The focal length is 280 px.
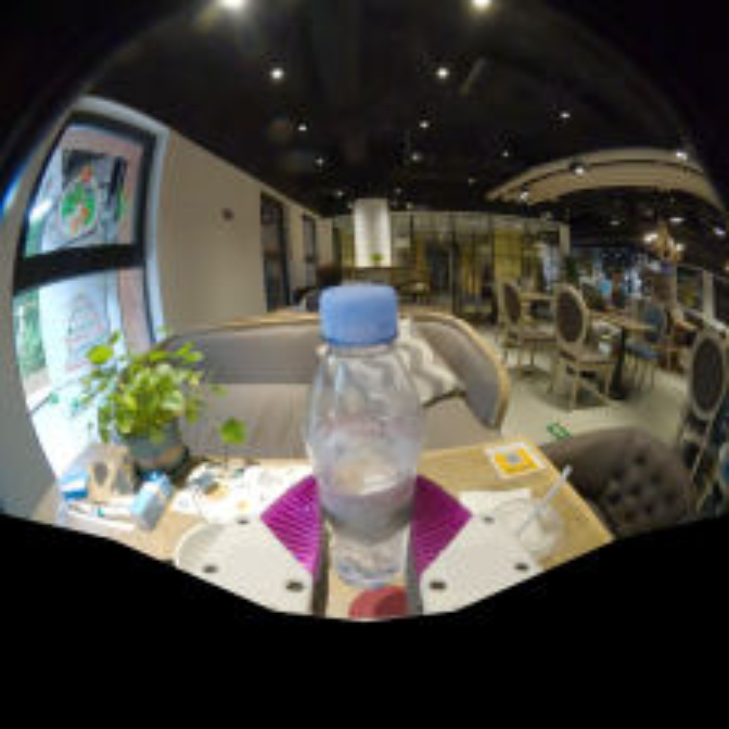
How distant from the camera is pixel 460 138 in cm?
267.5

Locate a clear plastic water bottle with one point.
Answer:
(362, 431)

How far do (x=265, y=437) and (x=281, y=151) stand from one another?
3678mm

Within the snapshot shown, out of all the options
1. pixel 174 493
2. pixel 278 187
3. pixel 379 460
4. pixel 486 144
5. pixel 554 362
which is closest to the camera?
pixel 379 460

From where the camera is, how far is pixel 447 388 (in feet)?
3.792

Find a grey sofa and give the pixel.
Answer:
(626, 476)

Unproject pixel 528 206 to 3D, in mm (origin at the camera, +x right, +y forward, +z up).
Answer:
(3548, 4726, 3411)

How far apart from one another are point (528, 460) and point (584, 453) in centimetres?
34.0

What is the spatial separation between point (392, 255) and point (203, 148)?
13.054 feet

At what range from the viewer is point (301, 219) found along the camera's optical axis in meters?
4.682

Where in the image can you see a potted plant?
(138, 392)

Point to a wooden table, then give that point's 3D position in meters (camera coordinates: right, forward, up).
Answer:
(580, 522), at (0.335, 0.284, -0.249)

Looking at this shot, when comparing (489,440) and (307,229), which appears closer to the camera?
(489,440)

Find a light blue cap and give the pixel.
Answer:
(359,314)

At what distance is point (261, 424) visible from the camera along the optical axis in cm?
107.0

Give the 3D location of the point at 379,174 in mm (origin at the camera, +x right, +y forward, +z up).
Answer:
(230, 4272, 3379)

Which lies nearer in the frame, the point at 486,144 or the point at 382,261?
the point at 486,144

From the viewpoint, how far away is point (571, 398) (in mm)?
1903

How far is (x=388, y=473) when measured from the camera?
3.48 inches

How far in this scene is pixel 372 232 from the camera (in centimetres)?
477.3

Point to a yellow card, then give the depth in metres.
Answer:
[515,460], 0.470 metres

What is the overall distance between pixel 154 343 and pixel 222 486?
1655 millimetres

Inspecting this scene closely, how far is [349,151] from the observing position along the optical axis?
10.720ft
